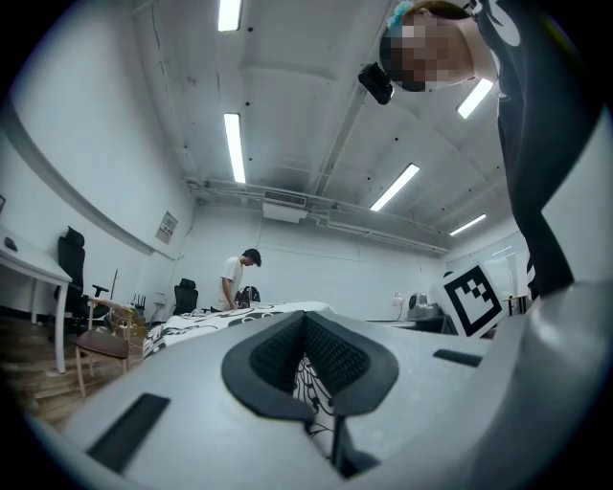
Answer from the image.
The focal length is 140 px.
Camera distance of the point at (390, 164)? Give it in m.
Approx. 2.58m.

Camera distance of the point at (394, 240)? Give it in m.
Approx. 3.76m.

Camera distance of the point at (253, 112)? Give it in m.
Approx. 1.69m.

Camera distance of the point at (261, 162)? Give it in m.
Approx. 2.61m.

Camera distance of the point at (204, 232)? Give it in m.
Approx. 3.05m.

